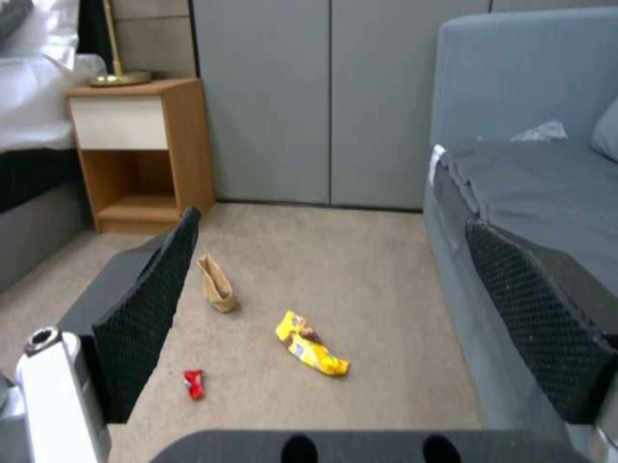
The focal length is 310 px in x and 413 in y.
From where the camera stands, is the surface at (220, 214) or the surface at (603, 264) closer?
The surface at (603, 264).
From where the camera stands, is the surface at (447, 404) or the surface at (589, 101) closer?
The surface at (447, 404).
From where the camera stands, is the surface at (403, 61) or the surface at (292, 173) closer?
The surface at (403, 61).
Is the gap between the camera and the surface at (299, 32) smaller than 800 mm?
Nope.
Between the surface at (403, 61) and the surface at (603, 264), how far is it? A rough figure will do.
903 mm.
The surface at (447, 404) and the surface at (292, 173): distance? A rough figure will do.
940 mm.
